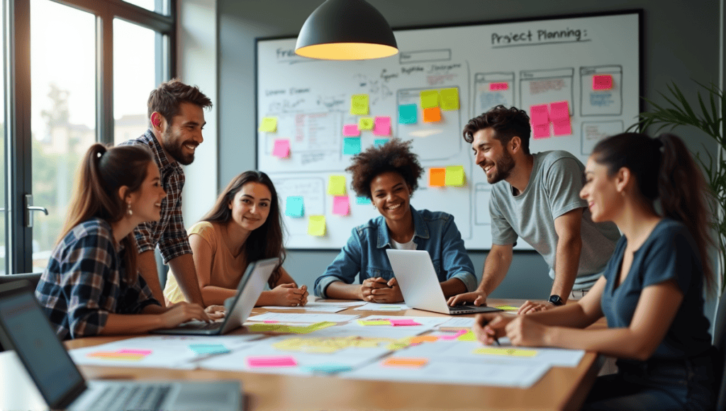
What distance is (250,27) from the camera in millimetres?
4355

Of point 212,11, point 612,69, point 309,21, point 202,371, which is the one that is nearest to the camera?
point 202,371

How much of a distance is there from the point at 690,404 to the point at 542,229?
1.35m

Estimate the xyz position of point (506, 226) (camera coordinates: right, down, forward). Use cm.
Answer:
(63, 9, 292)

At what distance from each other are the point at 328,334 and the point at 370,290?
2.52 feet

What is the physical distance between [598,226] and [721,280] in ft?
3.64

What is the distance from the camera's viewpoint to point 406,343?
5.27 feet

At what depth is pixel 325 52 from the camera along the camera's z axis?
109 inches

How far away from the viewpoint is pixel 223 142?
441cm

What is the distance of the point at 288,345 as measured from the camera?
1585 mm

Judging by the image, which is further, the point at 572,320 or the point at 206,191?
the point at 206,191

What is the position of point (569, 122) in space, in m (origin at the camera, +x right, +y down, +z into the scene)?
(1.17, -0.47, 3.79)

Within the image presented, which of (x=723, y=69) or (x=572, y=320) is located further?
(x=723, y=69)

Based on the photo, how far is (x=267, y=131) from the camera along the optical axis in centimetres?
431

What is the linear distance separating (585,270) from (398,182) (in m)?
0.84

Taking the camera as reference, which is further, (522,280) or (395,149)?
(522,280)

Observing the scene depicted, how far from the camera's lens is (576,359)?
4.55 feet

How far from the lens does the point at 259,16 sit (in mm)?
4332

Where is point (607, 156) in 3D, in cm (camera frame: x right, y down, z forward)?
(58, -12, 159)

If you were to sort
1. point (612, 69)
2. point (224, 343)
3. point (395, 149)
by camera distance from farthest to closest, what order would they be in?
point (612, 69)
point (395, 149)
point (224, 343)

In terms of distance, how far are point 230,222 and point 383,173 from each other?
0.69 m

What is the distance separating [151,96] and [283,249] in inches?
33.9

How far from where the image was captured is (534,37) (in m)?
3.85
